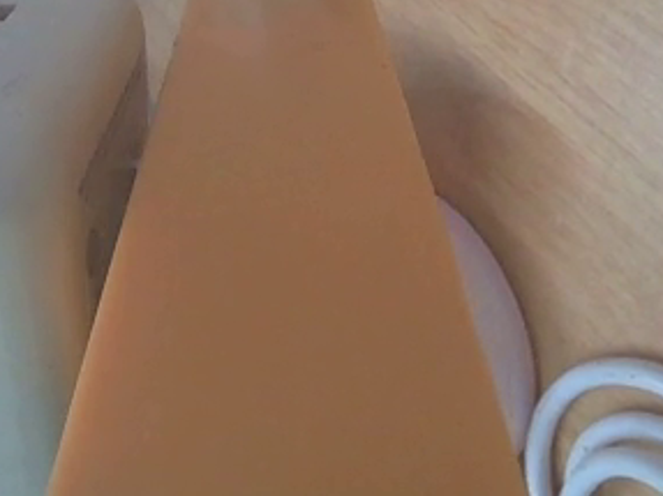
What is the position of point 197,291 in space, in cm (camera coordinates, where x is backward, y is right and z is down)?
(-9.4, -1.4, 0.4)

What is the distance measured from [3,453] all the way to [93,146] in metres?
0.035

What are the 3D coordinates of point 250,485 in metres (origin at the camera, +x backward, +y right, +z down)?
(-0.073, -0.007, 0.019)

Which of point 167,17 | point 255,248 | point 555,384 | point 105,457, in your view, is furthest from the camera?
point 167,17

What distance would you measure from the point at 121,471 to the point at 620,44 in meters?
0.173

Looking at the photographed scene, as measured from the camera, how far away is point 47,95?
9.3 centimetres

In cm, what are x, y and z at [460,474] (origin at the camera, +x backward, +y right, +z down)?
(-7.6, 1.0, 1.8)

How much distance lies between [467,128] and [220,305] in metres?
0.188

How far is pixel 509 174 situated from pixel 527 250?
2.2 cm

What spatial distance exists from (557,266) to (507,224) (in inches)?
0.82

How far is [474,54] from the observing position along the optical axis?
0.255 meters

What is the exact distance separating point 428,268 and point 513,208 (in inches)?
6.57

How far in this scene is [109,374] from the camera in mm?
83

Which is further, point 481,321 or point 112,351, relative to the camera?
point 481,321

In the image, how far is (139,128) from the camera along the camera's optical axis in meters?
0.125

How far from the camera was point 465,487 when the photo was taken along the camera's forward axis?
75 mm

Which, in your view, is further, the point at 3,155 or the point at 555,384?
the point at 555,384

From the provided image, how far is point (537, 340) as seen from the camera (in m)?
0.269

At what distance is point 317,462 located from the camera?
0.076 meters

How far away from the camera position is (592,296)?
0.244 meters

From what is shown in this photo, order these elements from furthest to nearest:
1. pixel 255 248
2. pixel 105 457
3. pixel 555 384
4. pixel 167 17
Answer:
pixel 167 17
pixel 555 384
pixel 255 248
pixel 105 457

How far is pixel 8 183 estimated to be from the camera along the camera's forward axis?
0.274 ft

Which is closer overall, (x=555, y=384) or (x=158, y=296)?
(x=158, y=296)
